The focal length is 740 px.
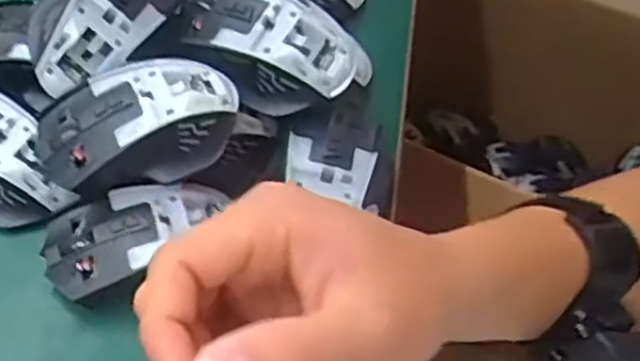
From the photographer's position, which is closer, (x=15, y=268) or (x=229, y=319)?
(x=229, y=319)

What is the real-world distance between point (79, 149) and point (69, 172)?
0.050ft

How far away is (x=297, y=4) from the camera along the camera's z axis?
0.455 metres

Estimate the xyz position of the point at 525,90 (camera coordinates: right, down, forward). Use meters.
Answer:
(0.337, -0.151, 1.365)

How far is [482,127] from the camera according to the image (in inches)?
55.68

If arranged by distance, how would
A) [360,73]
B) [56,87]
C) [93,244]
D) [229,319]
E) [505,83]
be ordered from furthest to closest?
[505,83] > [360,73] > [56,87] > [93,244] > [229,319]

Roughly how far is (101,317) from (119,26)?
0.570ft

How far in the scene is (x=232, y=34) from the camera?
0.441m

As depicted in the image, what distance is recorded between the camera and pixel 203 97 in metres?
0.411

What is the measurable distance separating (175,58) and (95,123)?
7.0 cm

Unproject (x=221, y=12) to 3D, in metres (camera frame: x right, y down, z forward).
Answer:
(-0.061, -0.102, 0.456)

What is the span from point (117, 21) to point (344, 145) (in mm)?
156

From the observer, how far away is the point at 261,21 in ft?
1.459

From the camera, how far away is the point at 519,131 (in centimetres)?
143.1

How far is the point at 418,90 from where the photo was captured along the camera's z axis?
1.344 metres

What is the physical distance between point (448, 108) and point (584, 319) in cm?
105.2

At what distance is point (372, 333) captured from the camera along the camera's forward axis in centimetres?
23.0

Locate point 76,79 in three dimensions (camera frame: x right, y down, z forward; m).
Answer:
(-0.148, -0.062, 0.437)

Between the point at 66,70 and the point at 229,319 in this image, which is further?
the point at 66,70

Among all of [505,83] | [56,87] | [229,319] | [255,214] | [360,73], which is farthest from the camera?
[505,83]

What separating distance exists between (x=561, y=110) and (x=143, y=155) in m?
1.125

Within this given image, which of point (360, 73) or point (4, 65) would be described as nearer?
point (4, 65)

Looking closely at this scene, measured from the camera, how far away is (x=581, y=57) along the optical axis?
1310 millimetres
